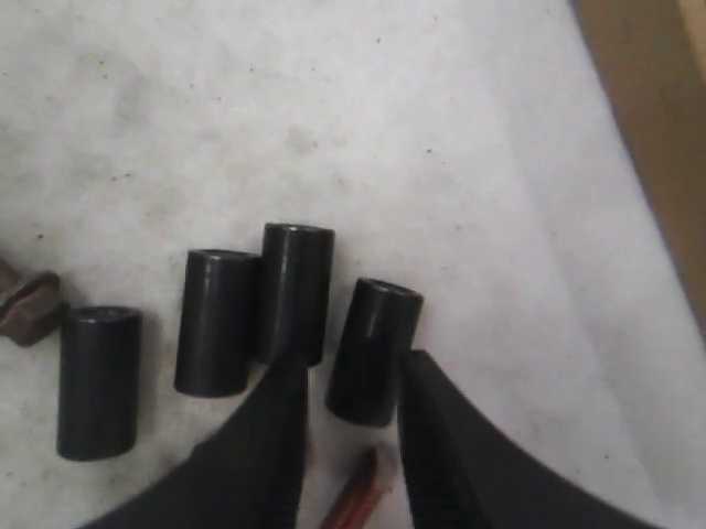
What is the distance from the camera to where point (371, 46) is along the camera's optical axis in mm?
141

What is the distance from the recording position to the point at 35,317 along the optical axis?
0.125 metres

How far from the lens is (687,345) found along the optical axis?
150 millimetres

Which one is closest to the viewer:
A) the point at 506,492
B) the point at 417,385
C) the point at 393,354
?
the point at 506,492

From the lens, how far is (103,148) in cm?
13.8

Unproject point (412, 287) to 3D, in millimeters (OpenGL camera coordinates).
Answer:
(16, -13, -144)

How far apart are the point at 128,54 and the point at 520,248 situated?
113 millimetres

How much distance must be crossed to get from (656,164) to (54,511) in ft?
0.581

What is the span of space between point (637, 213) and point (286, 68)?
0.101 metres

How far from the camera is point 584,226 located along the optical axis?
0.480ft

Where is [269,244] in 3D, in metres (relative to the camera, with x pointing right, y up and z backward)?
(-0.020, -0.001, -0.128)

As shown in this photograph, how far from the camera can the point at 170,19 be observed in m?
0.138

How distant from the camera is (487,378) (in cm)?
14.7

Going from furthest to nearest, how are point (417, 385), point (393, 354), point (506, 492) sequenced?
point (393, 354), point (417, 385), point (506, 492)

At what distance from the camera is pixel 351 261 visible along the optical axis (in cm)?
14.3

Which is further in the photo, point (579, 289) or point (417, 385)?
point (579, 289)

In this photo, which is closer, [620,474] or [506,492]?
[506,492]

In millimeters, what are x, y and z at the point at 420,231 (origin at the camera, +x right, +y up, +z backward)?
(18, 2, -144)

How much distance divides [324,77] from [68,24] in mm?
65

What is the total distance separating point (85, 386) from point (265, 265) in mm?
49

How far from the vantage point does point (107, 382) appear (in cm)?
12.6

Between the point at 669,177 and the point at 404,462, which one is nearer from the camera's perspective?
the point at 404,462
